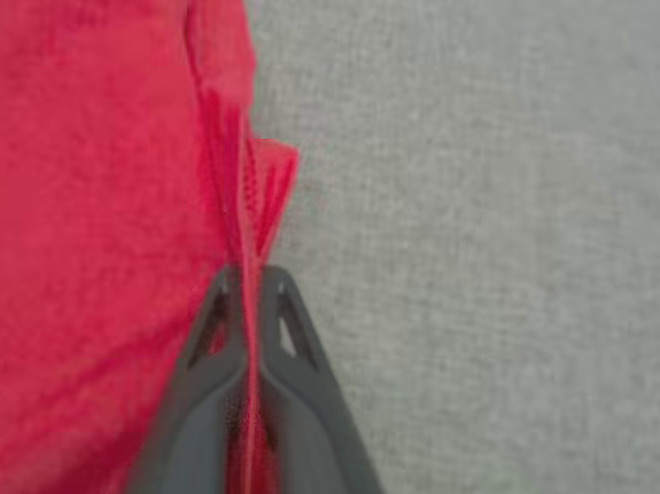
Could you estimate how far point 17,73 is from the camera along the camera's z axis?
0.376ft

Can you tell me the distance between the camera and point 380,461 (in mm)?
112

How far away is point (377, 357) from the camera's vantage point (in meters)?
0.12

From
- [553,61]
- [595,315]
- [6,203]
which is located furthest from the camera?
[553,61]

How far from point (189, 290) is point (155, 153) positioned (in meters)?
0.03

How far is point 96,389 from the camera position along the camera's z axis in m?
0.10

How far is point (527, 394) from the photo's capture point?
126 millimetres

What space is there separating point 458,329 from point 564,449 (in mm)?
32

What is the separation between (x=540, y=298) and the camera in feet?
0.45

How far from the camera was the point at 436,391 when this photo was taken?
0.12 m

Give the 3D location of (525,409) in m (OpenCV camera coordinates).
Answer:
(0.041, 0.035, 0.124)

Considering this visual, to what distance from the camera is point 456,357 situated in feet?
0.41

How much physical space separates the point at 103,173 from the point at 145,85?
0.02 meters

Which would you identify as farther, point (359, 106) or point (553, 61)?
point (553, 61)

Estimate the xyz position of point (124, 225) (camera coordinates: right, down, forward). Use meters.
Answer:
(-0.044, -0.005, 0.117)

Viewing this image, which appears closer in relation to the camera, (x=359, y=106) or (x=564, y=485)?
(x=564, y=485)

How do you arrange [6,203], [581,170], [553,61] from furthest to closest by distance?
[553,61] → [581,170] → [6,203]

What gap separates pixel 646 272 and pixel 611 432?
44 millimetres

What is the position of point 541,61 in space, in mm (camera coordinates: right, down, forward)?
(63, -57, 179)

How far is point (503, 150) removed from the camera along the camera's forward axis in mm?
157

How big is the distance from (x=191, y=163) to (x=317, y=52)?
60 millimetres

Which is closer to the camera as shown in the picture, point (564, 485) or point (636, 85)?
point (564, 485)

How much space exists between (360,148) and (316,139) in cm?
1.2
